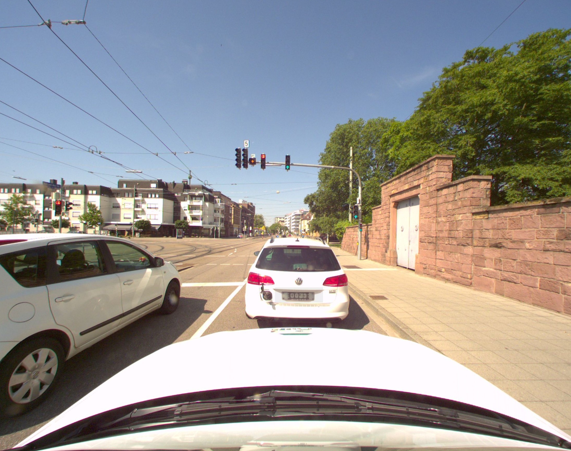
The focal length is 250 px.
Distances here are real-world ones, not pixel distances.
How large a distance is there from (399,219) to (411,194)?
1.73 meters

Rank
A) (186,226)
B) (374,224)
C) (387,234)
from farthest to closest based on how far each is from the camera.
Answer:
(186,226)
(374,224)
(387,234)

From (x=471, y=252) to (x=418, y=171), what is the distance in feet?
12.3

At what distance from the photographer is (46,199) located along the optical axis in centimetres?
6264

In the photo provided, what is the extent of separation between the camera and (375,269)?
33.9ft

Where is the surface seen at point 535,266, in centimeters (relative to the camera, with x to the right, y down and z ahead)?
(473, 77, 470)

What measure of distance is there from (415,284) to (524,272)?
7.89ft

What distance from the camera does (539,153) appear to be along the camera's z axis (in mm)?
12024

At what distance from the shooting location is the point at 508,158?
481 inches

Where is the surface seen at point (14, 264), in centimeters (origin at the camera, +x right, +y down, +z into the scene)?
(-236, 34, 220)

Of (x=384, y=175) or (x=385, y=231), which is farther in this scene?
(x=384, y=175)

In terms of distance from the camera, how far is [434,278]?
7768 millimetres

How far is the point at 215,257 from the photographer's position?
16.0 meters

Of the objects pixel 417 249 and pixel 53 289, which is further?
pixel 417 249

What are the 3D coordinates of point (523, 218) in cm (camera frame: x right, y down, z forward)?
(473, -14, 496)

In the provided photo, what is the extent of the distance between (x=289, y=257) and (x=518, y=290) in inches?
190

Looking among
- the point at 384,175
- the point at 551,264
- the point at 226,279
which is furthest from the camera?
the point at 384,175

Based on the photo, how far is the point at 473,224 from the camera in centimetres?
630

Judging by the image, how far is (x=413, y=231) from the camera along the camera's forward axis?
32.4 feet

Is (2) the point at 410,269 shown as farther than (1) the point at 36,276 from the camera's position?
Yes

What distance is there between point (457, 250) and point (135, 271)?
24.9 feet

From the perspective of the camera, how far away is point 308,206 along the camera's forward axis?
3014cm

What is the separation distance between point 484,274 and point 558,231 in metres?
1.94
